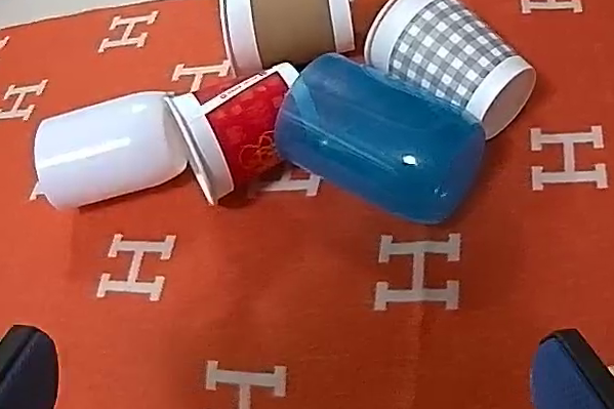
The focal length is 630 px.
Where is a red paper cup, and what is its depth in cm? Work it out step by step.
Location: (224, 120)
Edge pixels: (232, 81), (261, 175)
Size in the image = √((261 - 232)² + (175 - 81)²) = 98 px
Real size ≈ 5.8 cm
Depth = focal length · real size / size in the image = 630 · 5.8 / 98 = 37.3 cm
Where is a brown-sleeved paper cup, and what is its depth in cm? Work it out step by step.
Location: (276, 18)
Edge pixels: (223, 29), (349, 9)
Size in the image = √((349 - 223)² + (29 - 9)²) = 128 px
Real size ≈ 8.5 cm
Depth = focal length · real size / size in the image = 630 · 8.5 / 128 = 41.8 cm
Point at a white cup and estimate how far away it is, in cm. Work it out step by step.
Location: (111, 148)
Edge pixels: (95, 105), (121, 194)
Size in the image = √((121 - 95)² + (194 - 105)²) = 93 px
Real size ≈ 6.1 cm
Depth = focal length · real size / size in the image = 630 · 6.1 / 93 = 41.3 cm
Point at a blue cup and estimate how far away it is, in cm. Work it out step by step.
Location: (361, 129)
Edge pixels: (289, 93), (473, 185)
Size in the image = √((473 - 289)² + (185 - 93)²) = 206 px
Real size ≈ 11.4 cm
Depth = focal length · real size / size in the image = 630 · 11.4 / 206 = 34.9 cm
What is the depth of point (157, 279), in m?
0.381
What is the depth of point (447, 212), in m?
0.336
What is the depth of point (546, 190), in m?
0.347
